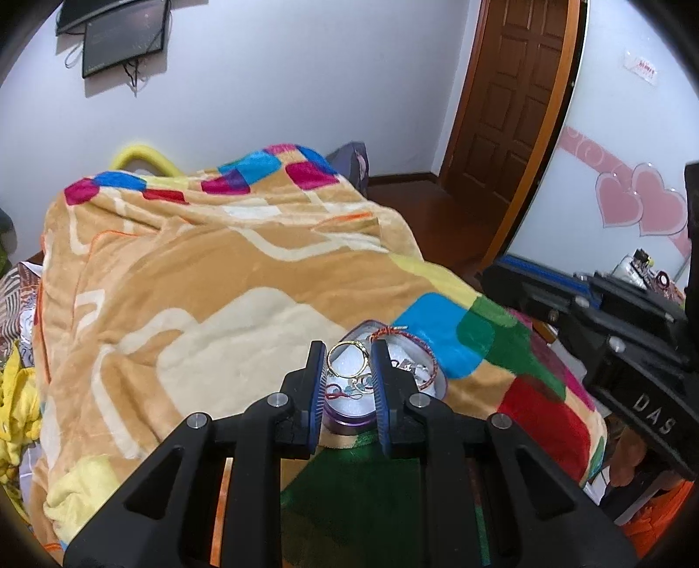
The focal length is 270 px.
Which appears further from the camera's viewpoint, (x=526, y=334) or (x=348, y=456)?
(x=526, y=334)

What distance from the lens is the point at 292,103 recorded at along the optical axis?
3.739 feet

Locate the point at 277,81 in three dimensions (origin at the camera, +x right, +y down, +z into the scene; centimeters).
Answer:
(-35.5, -97.1, 100.8)

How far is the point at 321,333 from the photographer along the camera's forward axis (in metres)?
0.26

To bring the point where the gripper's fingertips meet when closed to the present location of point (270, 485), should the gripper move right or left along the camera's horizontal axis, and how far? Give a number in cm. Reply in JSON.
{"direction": "left", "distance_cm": 1.9}

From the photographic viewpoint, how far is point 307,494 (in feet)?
0.47

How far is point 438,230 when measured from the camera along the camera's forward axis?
5.111 feet

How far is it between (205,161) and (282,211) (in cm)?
92.4

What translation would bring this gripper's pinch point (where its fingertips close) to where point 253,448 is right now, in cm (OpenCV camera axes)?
(-2.5, 0.9, -7.3)

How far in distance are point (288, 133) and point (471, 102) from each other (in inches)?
51.72

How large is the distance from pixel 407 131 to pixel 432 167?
1.610ft

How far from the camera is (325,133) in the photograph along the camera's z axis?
136.6cm

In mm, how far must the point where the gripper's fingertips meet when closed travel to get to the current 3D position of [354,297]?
161

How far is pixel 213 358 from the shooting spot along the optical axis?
0.710ft

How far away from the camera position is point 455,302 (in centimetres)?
30.9

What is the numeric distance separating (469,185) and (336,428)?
202.4 centimetres

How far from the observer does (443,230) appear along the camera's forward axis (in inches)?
61.91

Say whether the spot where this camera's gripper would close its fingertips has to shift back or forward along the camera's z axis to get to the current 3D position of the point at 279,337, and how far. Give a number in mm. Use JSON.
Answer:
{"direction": "forward", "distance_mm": 116}

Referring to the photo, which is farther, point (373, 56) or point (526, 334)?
point (373, 56)

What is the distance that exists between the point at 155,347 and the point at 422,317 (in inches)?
11.02

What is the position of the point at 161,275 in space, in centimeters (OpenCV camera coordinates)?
(-20.8, -0.7, 24.4)

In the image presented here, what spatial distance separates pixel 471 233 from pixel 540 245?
2.215ft

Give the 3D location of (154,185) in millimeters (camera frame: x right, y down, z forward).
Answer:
(-470, -231, 489)

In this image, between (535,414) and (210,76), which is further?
(210,76)

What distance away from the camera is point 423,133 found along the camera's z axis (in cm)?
173.8

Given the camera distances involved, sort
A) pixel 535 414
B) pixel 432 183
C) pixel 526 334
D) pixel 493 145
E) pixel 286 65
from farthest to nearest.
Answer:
pixel 432 183 > pixel 493 145 > pixel 286 65 > pixel 526 334 > pixel 535 414

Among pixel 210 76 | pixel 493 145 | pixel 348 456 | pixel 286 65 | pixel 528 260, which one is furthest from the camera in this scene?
pixel 493 145
